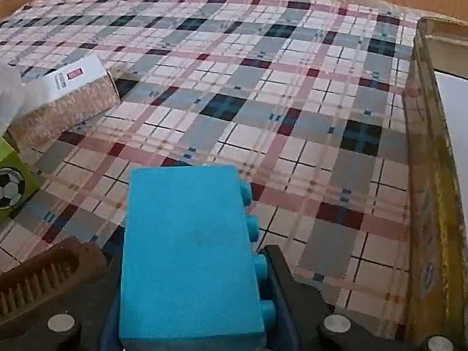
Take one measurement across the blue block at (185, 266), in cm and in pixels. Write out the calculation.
Physical size ≈ 3.9 cm
Edges: (122, 266), (256, 266)
Size in the image = 256 - 122 = 134 px
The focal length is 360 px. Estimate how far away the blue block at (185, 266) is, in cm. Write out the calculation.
Distance from the camera = focal length * physical size / size in the image = 360 * 3.9 / 134 = 10.5 cm
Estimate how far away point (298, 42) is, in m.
0.260
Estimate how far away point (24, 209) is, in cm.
18.8
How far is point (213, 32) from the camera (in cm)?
29.4
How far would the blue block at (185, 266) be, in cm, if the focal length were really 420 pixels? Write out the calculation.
Distance from the camera = focal length * physical size / size in the image = 420 * 3.9 / 134 = 12.2 cm
